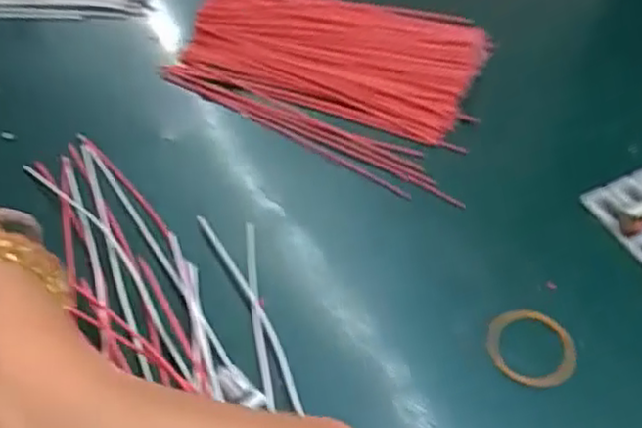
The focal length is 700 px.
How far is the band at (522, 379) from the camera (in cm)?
26.4
